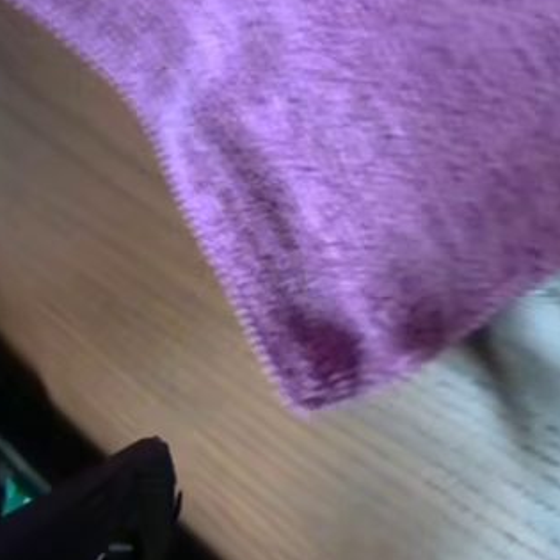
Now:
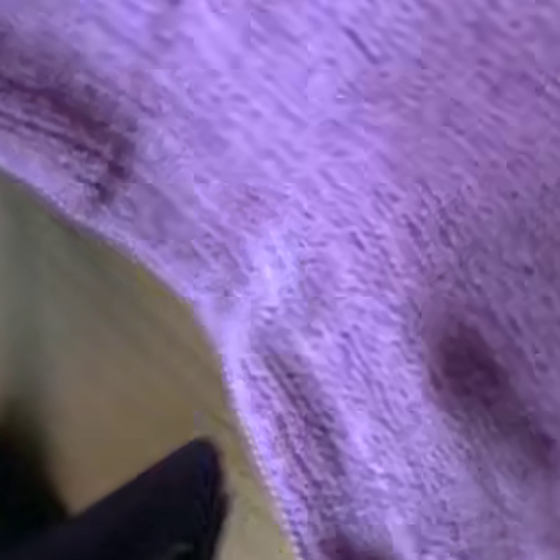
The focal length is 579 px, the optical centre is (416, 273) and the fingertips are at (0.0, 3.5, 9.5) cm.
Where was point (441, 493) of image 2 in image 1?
[398, 250]
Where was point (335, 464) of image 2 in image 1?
[284, 238]
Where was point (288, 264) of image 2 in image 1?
[232, 29]
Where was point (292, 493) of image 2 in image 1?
[241, 268]
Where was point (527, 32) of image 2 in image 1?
out of view
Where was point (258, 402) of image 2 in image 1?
[202, 180]
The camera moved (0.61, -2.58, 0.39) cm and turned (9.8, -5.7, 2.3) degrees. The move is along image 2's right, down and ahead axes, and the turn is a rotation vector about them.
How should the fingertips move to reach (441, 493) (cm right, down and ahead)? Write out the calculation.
Match in image 1: (398, 250)
Lens distortion: small
With the camera's turn undone = (398, 250) rotated by (-9.8, 5.7, -2.3) degrees = (457, 349)
Shift in y = 349 − 493 = -144 px
Pixels from centre = 349 − 273 = 76 px
Depth = (focal length × move down − pixels from centre × move ahead) / shift = (579 × (-2.58) − 76 × 0.39) / (-144) = (-1493.82 − 29.64) / (-144) = -1523.46 / (-144) = 10.6 cm
Right of the camera = (x − centre x) × depth / focal length = (441 − 416) × 10.6 / 579 = 0.5 cm
Down from the camera = (y − centre y) × depth / focal length = (493 − 273) × 10.6 / 579 = 4.0 cm
Offset = (right, down, depth) − fingertips = (0.5, 4.0, 10.6) − (0.0, 3.5, 9.5) = (0.5, 0.5, 1.1) cm
Between the fingers? maybe
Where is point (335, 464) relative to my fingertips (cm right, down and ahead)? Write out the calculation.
Match in image 1: (284, 238)
Lens distortion: small
With the camera's turn undone = (284, 238) rotated by (-9.8, 5.7, -2.3) degrees = (344, 341)
Shift in y = 341 − 464 = -123 px
Pixels from centre = 341 − 273 = 68 px
Depth = (focal length × move down − pixels from centre × move ahead) / shift = (579 × (-2.58) − 68 × 0.39) / (-123) = (-1493.82 − 26.52) / (-123) = -1520.34 / (-123) = 12.4 cm
Right of the camera = (x − centre x) × depth / focal length = (335 − 416) × 12.4 / 579 = -1.7 cm
Down from the camera = (y − centre y) × depth / focal length = (464 − 273) × 12.4 / 579 = 4.1 cm
Offset = (right, down, depth) − fingertips = (-1.7, 4.1, 12.4) − (0.0, 3.5, 9.5) = (-1.7, 0.6, 2.9) cm
Between the fingers? no
